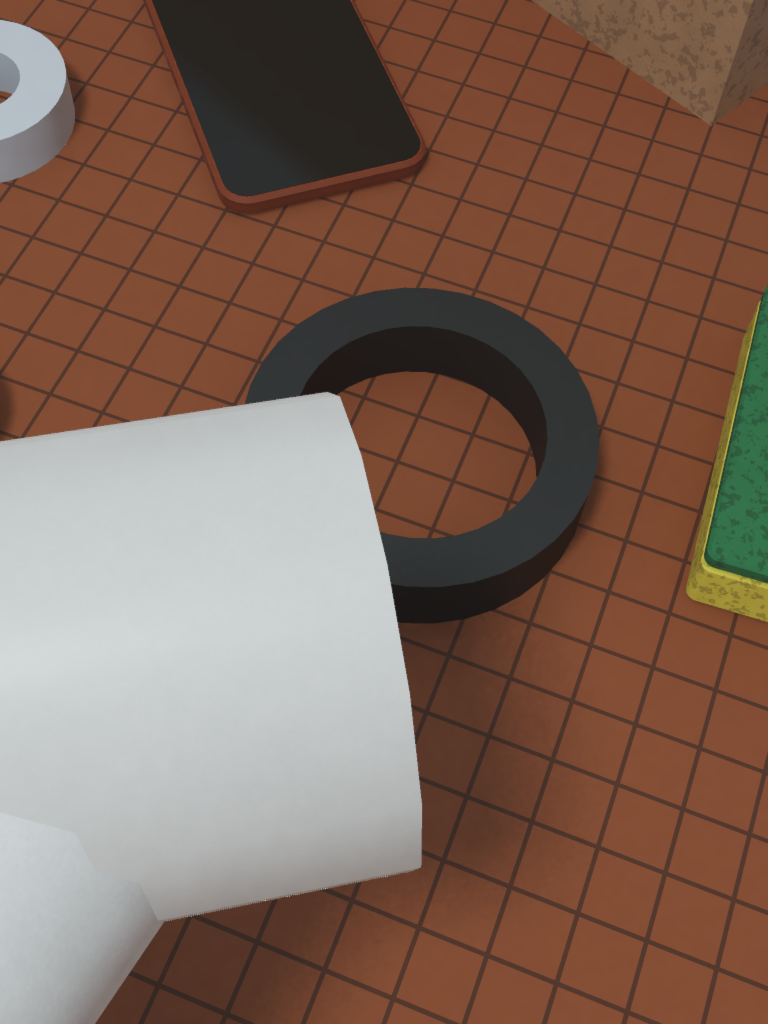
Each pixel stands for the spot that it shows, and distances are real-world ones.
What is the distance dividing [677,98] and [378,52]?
11.5 centimetres

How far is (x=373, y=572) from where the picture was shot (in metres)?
0.178

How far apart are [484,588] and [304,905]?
99 millimetres

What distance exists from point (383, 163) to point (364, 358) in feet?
0.294

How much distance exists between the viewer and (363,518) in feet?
0.597

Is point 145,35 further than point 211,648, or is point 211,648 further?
point 145,35

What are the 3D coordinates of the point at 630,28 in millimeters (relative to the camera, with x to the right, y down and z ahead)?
(94, -183, 485)

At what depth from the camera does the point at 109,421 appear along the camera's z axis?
0.408 m

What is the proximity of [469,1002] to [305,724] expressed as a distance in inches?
7.07

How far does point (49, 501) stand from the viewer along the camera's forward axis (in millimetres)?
182

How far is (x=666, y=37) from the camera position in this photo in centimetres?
47.4

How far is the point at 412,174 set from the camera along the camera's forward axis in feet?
1.522

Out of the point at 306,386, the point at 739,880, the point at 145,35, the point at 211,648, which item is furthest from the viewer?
the point at 145,35

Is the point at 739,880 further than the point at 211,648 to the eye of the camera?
Yes

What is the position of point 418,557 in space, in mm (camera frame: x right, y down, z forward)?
(10, 13, 360)

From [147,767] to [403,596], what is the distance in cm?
19.2

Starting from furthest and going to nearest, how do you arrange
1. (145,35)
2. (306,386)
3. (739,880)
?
(145,35) → (306,386) → (739,880)

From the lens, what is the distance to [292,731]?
17.6cm

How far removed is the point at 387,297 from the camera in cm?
40.7

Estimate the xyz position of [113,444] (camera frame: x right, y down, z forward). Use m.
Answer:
(-0.041, -0.010, 0.194)

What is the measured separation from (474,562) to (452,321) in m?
0.086

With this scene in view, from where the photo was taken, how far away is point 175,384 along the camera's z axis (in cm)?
41.6
